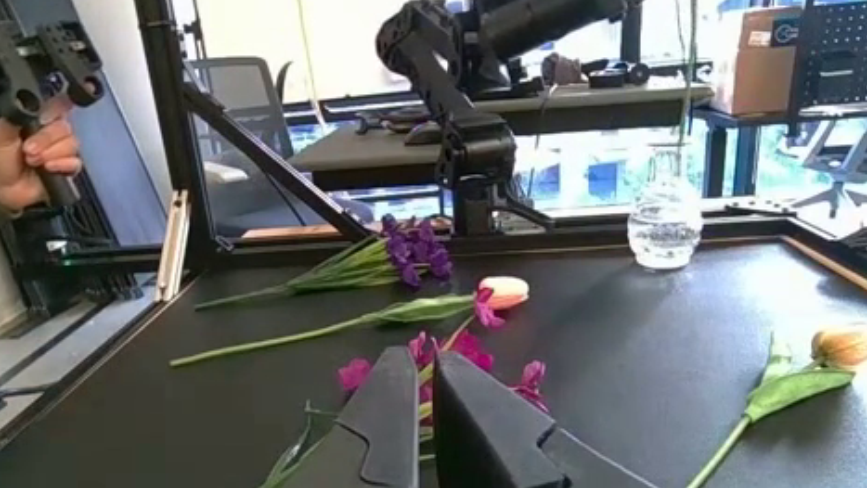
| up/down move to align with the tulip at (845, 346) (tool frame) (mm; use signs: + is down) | 135 |
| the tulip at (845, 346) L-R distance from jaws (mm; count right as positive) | 303 |
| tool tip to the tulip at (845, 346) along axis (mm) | 269 |
